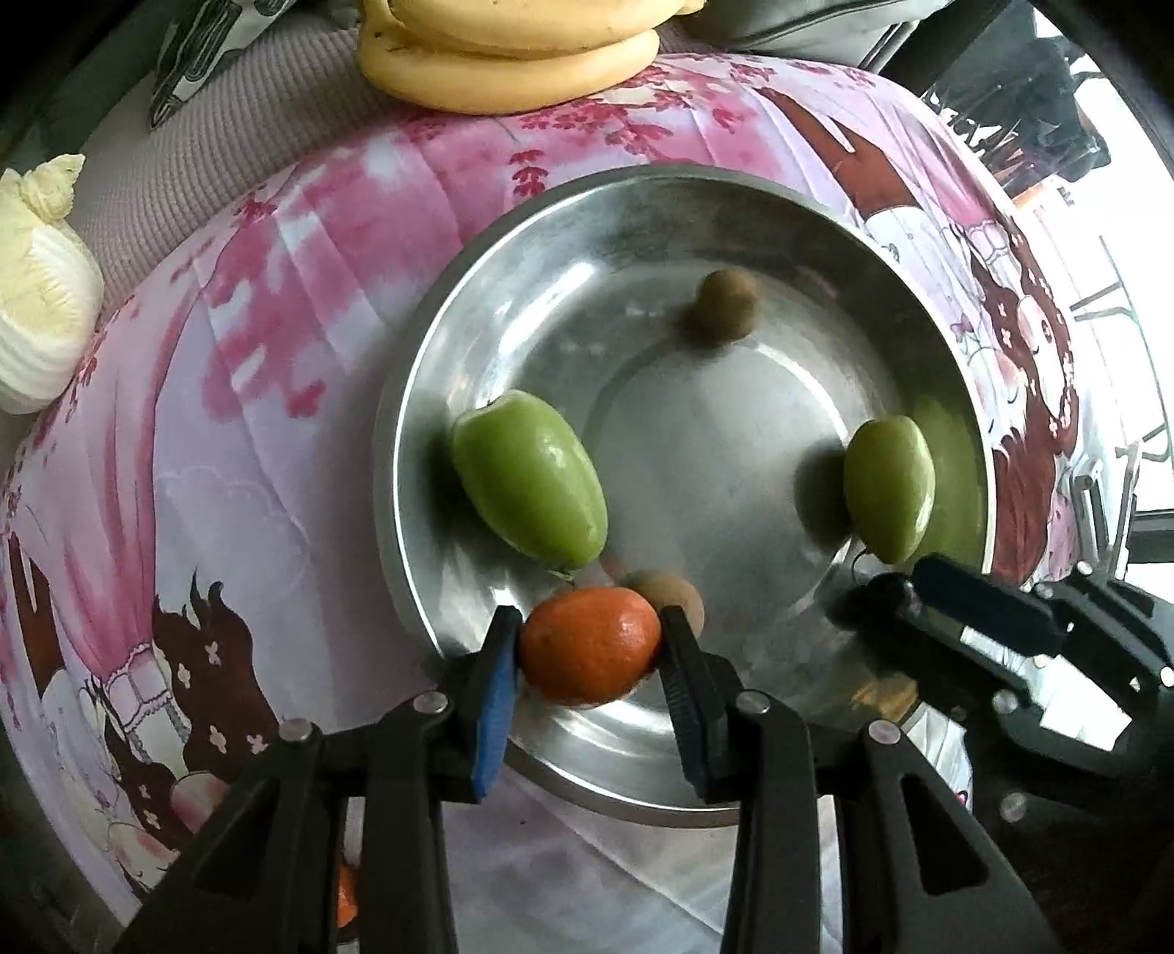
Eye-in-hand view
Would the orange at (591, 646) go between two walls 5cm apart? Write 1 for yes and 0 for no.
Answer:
1
